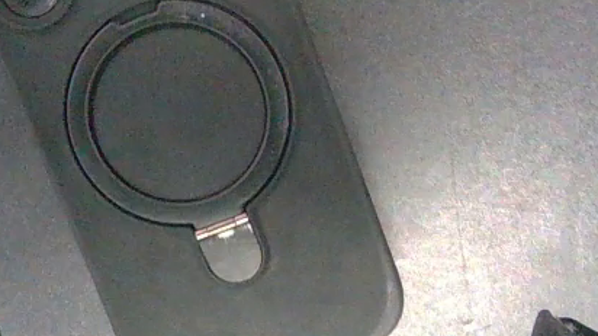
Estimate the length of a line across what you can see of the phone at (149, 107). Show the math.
True size ≈ 7.2 cm
Opposite edges: (44, 150), (311, 42)
Size in the image = √((311 − 44)² + (150 − 42)²) = 288 px
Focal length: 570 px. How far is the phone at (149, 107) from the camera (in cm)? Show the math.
Depth = focal length × true size / size in the image = 570 × 7.2 / 288 = 14.2 cm
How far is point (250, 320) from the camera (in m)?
0.149
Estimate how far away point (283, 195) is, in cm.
14.4
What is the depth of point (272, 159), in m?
0.142
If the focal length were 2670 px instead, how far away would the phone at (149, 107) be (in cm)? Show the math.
Depth = focal length × true size / size in the image = 2670 × 7.2 / 288 = 66.8 cm
